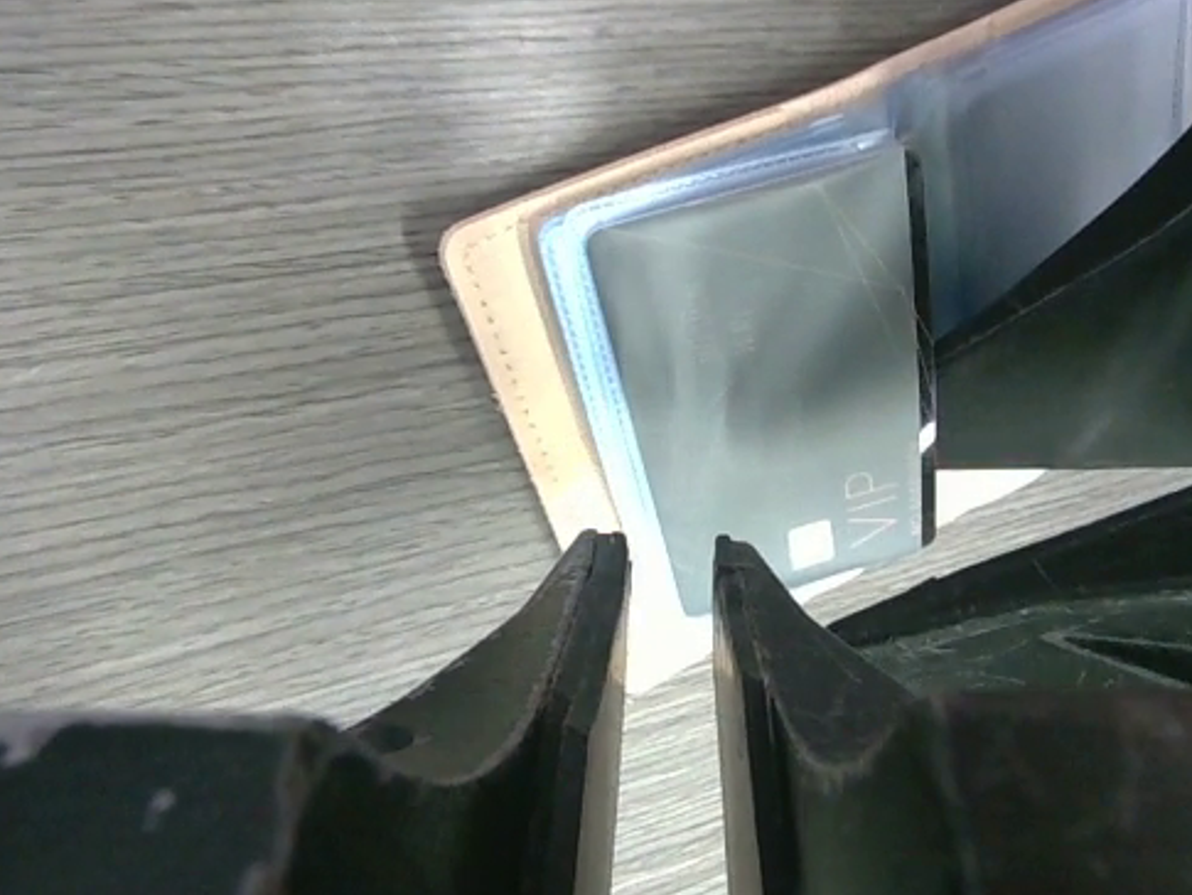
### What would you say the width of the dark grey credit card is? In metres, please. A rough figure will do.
0.05 m

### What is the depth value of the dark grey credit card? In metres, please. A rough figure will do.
0.15 m

